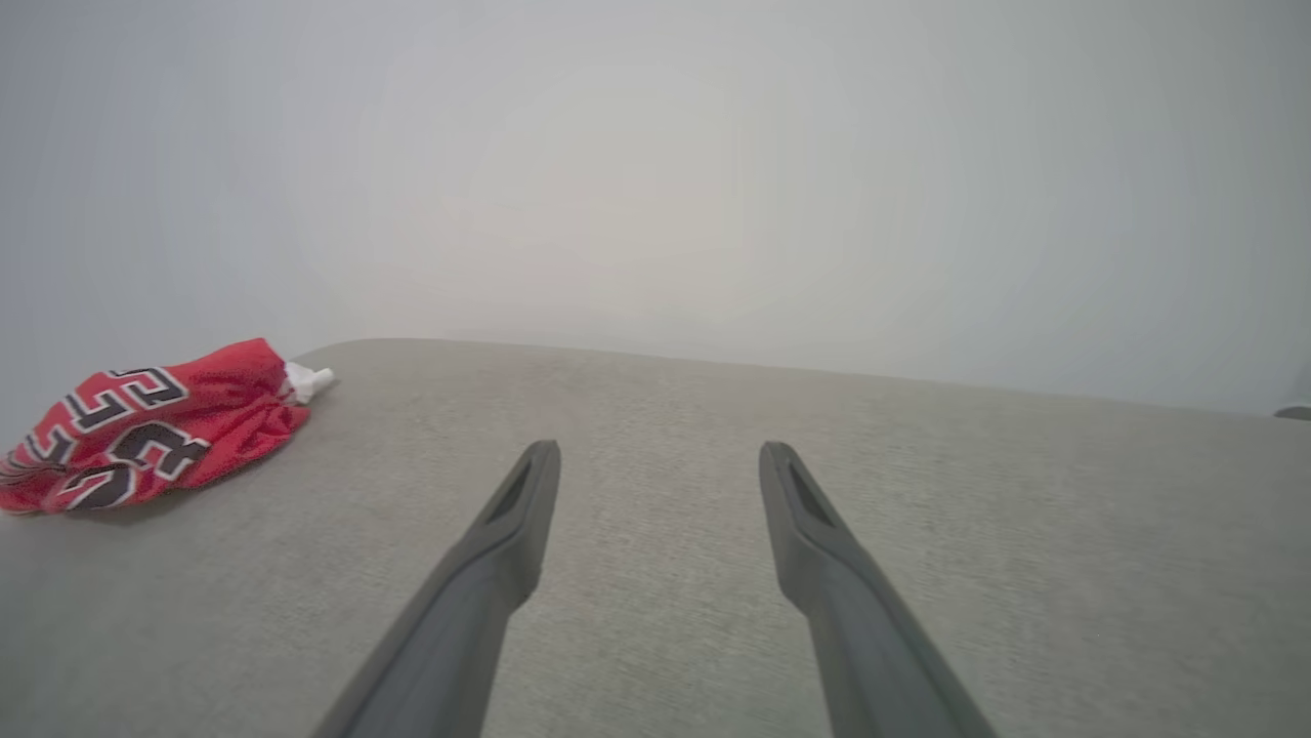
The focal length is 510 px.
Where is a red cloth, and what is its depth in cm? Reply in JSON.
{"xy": [157, 428], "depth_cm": 30.9}
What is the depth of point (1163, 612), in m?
0.185
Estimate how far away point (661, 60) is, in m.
0.442
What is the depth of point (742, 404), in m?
0.348
